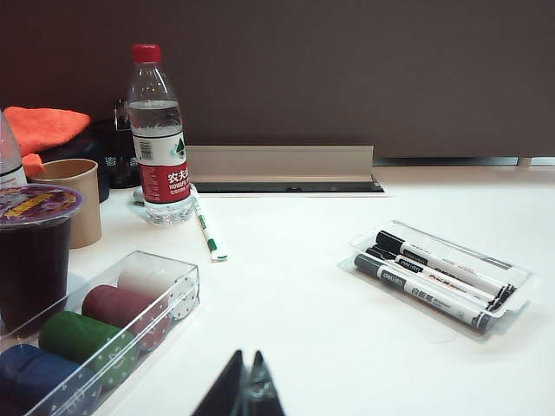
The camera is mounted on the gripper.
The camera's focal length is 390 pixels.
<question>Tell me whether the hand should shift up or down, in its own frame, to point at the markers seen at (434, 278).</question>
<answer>down</answer>
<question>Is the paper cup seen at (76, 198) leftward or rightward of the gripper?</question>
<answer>left</answer>
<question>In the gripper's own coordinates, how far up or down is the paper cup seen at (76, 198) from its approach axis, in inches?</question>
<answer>down: 3.0 inches</answer>
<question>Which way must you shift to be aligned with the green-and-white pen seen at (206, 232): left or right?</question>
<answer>left</answer>
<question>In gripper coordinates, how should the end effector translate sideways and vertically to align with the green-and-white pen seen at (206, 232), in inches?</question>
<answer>left: 3.7 inches, down: 7.6 inches</answer>
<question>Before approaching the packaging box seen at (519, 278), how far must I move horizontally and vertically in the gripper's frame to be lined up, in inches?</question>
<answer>right: 9.1 inches, down: 6.4 inches</answer>
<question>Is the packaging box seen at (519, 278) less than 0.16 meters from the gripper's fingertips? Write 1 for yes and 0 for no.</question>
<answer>0</answer>
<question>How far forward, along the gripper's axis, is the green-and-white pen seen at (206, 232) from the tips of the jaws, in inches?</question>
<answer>about 14.3 inches</answer>
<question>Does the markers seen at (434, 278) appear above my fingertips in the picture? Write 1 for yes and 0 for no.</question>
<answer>1</answer>
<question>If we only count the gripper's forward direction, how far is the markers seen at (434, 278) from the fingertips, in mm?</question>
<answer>about 250 millimeters</answer>
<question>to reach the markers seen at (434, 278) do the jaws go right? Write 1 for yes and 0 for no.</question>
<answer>1</answer>
